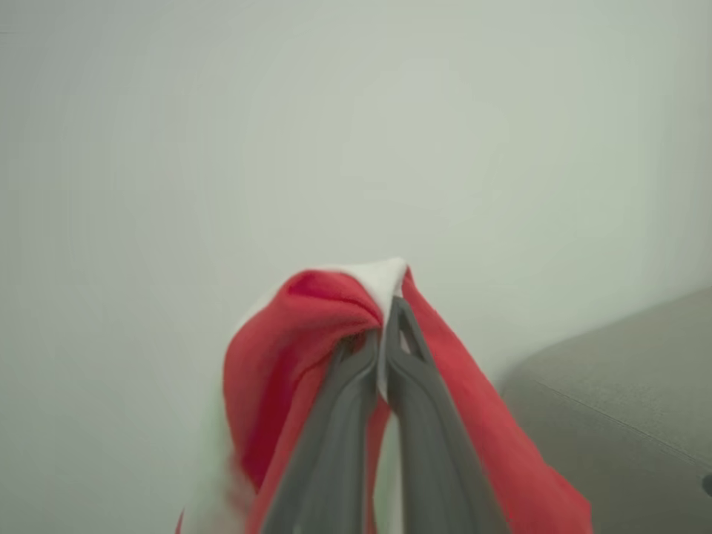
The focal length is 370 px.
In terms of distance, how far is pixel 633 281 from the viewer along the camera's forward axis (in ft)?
2.582

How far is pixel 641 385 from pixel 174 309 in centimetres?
68.5

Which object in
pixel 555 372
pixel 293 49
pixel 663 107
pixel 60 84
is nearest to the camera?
pixel 60 84

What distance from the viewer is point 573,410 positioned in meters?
0.556

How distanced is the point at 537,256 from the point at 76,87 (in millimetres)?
736

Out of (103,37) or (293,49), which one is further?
(293,49)

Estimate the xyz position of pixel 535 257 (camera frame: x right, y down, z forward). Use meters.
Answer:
(0.346, -0.017, 0.678)

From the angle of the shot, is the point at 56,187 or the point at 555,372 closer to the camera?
the point at 56,187

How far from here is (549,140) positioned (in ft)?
2.109

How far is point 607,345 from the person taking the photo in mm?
668

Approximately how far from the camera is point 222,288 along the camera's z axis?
0.502 meters

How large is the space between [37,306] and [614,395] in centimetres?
78.0

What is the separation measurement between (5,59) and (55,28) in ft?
0.197

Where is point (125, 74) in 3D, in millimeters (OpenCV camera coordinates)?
(-264, -221, 425)

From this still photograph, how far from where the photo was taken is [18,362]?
1.434 feet

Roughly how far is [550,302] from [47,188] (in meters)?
0.810

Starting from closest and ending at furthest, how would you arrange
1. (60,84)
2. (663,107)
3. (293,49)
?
(60,84) < (293,49) < (663,107)

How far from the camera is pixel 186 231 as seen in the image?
476mm

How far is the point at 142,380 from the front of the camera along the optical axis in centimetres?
48.7

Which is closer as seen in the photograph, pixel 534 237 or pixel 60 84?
pixel 60 84

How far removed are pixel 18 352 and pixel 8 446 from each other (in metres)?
0.117

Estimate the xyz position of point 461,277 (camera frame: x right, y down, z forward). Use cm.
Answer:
(18.6, 1.8, 63.0)

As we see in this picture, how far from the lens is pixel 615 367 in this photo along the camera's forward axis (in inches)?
23.14
